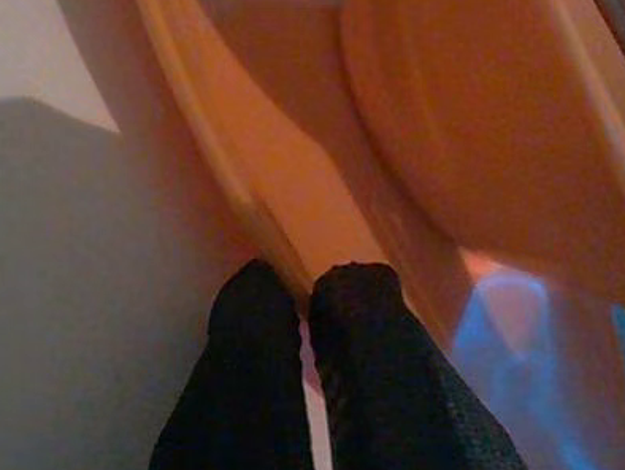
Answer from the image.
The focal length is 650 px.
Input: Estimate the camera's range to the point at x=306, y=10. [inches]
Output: 6 inches
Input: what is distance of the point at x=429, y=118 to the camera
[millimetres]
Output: 131 millimetres
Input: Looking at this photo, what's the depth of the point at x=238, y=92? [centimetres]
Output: 13 centimetres
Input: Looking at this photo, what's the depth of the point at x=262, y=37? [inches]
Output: 6 inches
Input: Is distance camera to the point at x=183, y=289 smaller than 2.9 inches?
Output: no
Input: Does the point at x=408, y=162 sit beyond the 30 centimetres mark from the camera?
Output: no
